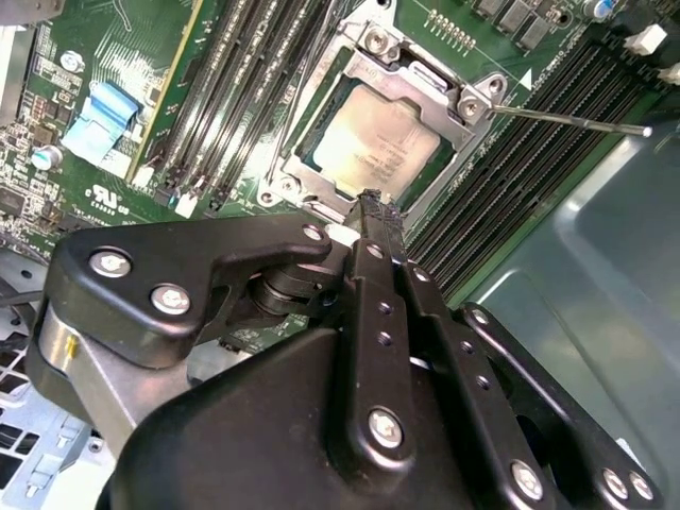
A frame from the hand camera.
Along the camera's viewing axis, the slim steel lever rod at (x=574, y=120) is 128 millimeters out.
Of the cpu cover at (x=425, y=83) and the spot at (x=309, y=312), the one in front from the camera's view is the spot at (x=309, y=312).
The camera is separated from the spot at (x=557, y=245) by 191 millimeters.
